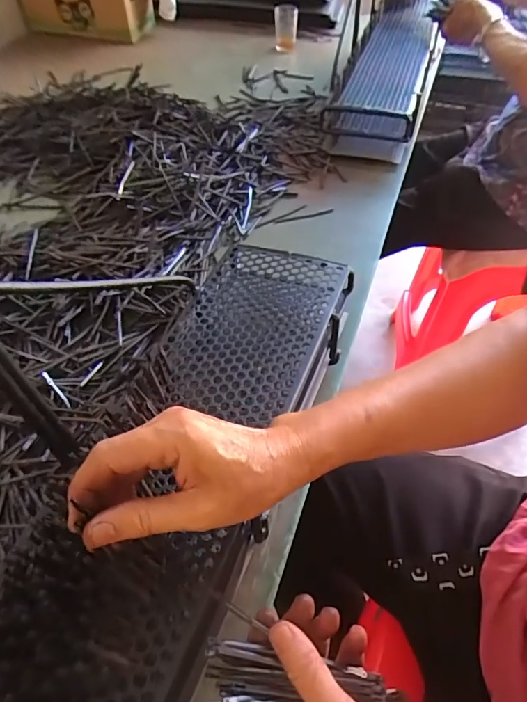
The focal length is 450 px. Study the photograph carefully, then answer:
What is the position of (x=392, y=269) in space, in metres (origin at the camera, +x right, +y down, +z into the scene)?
(0.425, -0.254, 1.502)

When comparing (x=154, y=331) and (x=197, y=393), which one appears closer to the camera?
(x=197, y=393)

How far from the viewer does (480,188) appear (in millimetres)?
839

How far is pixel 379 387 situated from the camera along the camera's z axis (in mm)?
297

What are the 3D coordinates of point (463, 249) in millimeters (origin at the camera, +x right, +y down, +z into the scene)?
(395, -193, 909)

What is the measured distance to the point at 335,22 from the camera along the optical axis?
1.40m

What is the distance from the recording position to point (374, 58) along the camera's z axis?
3.203 feet

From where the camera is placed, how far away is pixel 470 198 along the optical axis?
850mm

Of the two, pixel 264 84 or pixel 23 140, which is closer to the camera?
pixel 23 140

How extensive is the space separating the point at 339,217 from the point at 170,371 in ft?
1.44

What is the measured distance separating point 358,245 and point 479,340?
390 mm

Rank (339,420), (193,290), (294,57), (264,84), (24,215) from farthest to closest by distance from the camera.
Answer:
(294,57) → (264,84) → (24,215) → (193,290) → (339,420)

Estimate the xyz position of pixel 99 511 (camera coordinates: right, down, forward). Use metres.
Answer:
(-0.085, 0.084, 0.225)

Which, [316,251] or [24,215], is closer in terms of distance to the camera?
[316,251]

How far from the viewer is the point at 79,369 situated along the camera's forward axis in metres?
0.50

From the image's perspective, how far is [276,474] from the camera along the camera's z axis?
248 mm

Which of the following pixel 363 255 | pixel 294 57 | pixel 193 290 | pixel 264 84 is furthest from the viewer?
pixel 294 57

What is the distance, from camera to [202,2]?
134.0cm

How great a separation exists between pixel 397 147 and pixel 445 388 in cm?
64.9

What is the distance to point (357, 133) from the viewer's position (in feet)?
2.67

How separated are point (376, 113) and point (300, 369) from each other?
1.892ft

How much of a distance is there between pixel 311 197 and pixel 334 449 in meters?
0.59

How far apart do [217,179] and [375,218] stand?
252 mm
